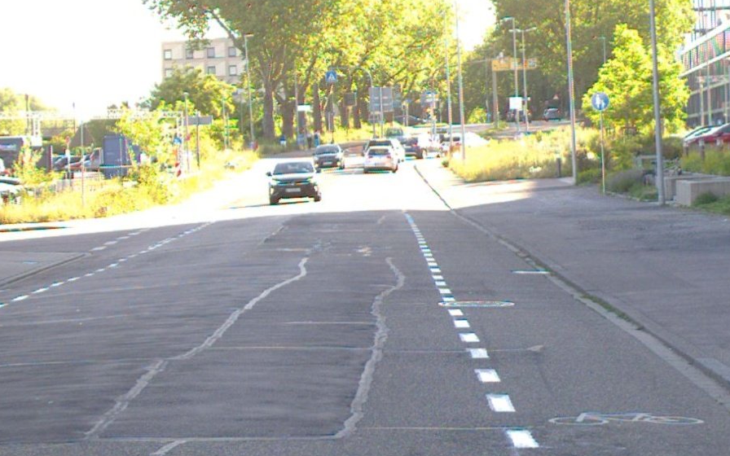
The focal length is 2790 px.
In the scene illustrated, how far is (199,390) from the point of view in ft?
58.1

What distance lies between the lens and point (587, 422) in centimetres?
1579

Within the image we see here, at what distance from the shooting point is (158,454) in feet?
46.8

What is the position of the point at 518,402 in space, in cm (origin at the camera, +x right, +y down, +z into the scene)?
(93, 106, 1697)

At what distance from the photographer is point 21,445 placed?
48.6 ft

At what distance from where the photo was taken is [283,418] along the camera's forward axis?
1602 cm

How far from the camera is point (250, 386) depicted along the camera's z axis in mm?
17821

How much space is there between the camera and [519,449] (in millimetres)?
14256

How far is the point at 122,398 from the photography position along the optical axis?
56.6ft

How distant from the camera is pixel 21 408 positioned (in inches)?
667

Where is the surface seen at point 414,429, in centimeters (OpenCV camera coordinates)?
(27, 110, 1538)
